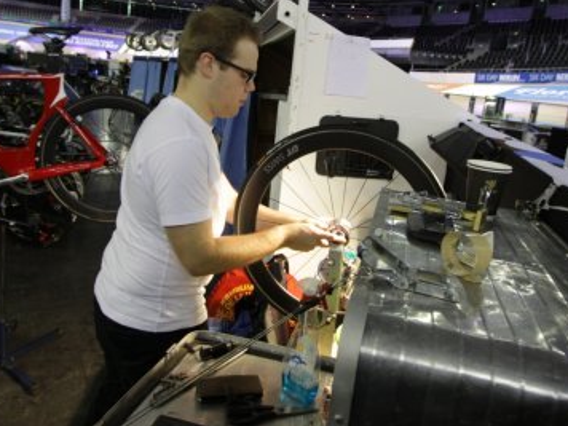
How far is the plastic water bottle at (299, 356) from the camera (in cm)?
112.4
